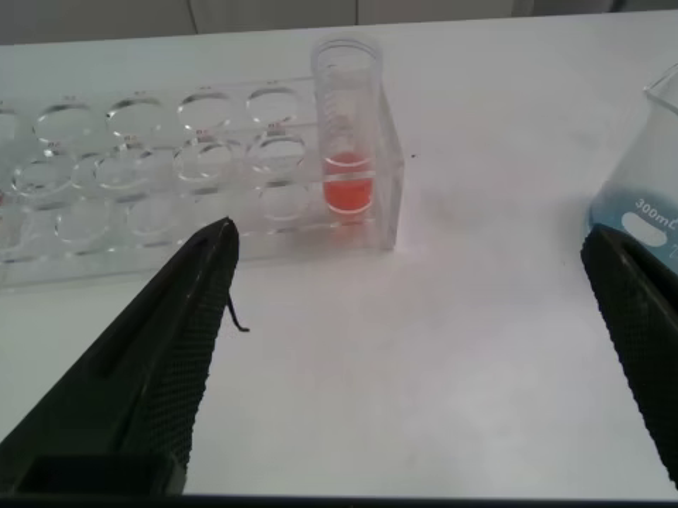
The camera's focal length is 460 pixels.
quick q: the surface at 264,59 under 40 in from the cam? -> Yes.
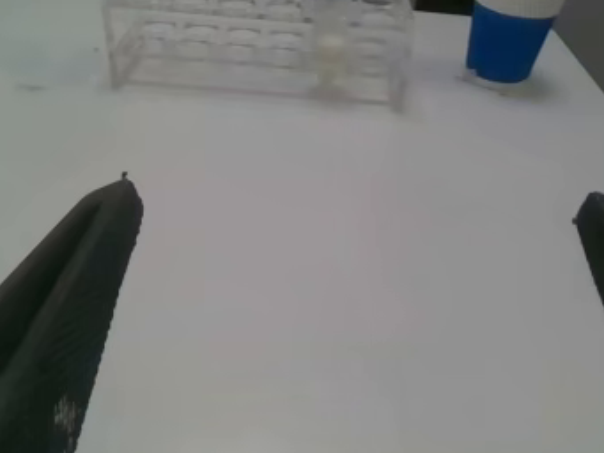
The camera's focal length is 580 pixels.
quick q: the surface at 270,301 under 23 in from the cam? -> Yes.
